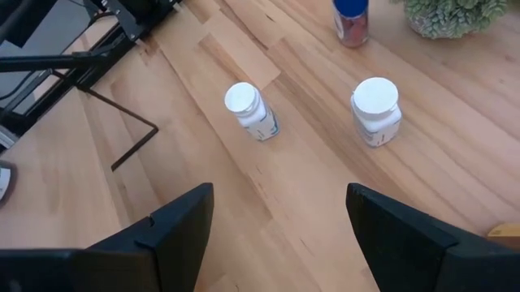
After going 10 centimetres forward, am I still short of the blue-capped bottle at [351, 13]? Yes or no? Yes.
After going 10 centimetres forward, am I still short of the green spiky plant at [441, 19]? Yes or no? Yes.
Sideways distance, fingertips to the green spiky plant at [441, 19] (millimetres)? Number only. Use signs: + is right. 170
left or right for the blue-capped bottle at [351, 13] right
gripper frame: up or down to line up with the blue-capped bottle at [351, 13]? up
